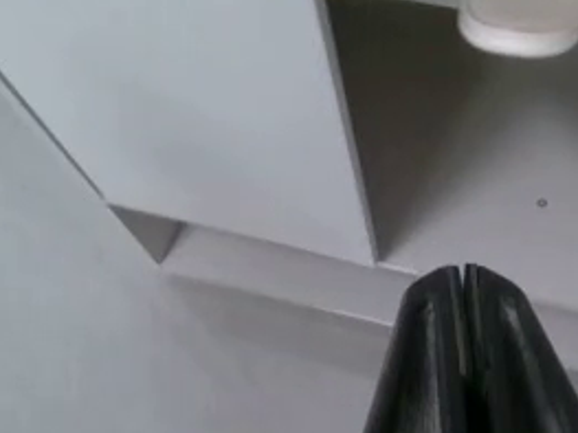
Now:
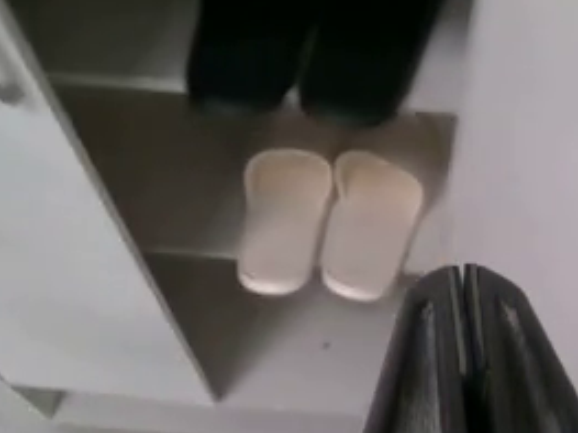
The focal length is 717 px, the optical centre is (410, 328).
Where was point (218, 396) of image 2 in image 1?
[382, 252]
